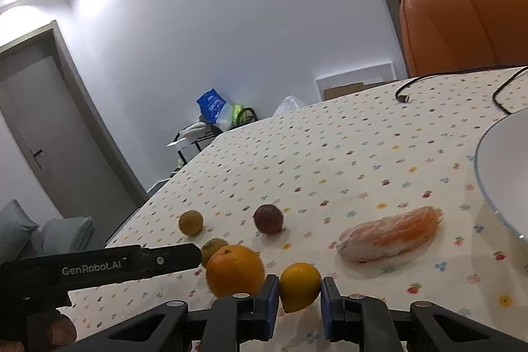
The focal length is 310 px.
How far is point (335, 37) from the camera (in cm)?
149.3
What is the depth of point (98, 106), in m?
2.23
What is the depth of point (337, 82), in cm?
163.2
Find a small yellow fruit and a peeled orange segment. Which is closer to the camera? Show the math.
Small yellow fruit: pixel (301, 280), depth ~ 12.9 cm
Peeled orange segment: pixel (390, 235), depth ~ 18.0 cm
Compare the depths: 12.9 < 18.0
Closer: small yellow fruit
